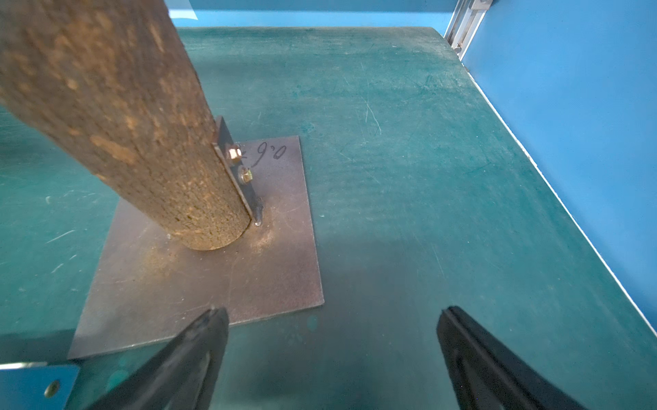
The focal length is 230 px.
> does the tool need to go right to center on the flat metal base plate @ (213, 277)
Answer yes or no.
No.
> Estimate the camera's range to the flat metal base plate @ (213, 277). Use centimeters. No need to be exact. Don't use digits.
Sixteen centimetres.
